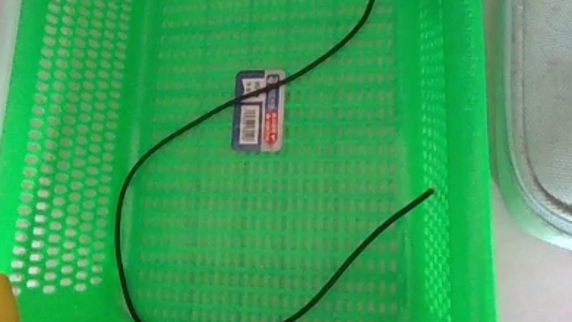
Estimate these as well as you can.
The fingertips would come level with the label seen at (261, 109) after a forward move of 270 millimeters.
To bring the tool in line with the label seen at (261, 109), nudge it left.
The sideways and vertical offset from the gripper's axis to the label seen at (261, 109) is 25 millimeters left and 106 millimeters down.
